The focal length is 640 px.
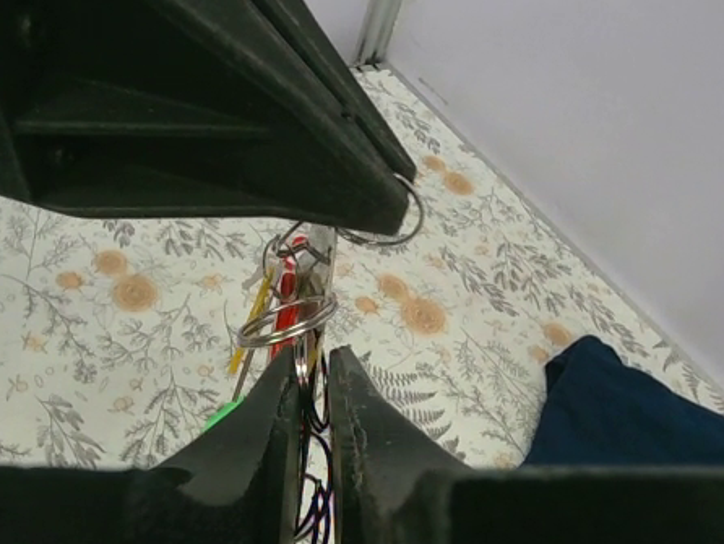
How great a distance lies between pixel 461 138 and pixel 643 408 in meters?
0.42

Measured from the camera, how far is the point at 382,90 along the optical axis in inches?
33.78

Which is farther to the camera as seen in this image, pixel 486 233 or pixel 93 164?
pixel 486 233

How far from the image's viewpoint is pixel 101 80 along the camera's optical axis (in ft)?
0.38

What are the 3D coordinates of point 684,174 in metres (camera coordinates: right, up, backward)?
(0.316, 0.096, -0.644)

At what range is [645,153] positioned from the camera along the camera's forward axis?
66.9 cm

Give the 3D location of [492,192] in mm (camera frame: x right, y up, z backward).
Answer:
(154, 95, -771)

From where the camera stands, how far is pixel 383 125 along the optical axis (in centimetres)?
13.5

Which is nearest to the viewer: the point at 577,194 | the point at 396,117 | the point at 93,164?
the point at 93,164

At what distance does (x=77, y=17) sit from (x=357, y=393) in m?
0.08

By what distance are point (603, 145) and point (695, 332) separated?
0.22 m

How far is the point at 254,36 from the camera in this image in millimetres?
107

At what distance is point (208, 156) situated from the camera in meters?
0.13

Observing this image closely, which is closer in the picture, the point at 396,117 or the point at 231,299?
the point at 231,299

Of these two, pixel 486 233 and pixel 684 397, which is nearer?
pixel 684 397

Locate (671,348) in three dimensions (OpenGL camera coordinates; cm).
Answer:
(31.9, -7.9, -67.5)

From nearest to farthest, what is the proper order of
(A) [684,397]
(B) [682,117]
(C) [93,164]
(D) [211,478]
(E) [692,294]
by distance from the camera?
(D) [211,478] < (C) [93,164] < (A) [684,397] < (B) [682,117] < (E) [692,294]

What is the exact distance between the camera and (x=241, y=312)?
55.1cm

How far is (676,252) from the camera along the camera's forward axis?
2.215ft

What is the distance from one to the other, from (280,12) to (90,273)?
1.562ft

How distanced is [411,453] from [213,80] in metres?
0.07

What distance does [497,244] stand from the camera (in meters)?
0.71

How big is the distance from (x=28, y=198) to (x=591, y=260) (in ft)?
2.28
